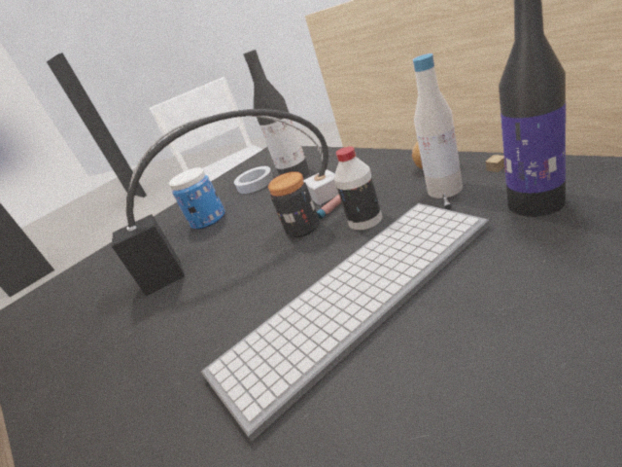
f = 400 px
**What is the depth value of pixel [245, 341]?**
53.4 cm.

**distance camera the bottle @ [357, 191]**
66.0 cm.

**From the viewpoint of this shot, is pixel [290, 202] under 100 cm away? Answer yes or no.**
Yes.

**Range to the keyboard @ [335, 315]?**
51.6 cm.

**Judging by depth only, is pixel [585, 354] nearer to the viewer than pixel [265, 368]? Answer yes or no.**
Yes.

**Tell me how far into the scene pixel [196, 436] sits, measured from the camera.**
44.9 cm.

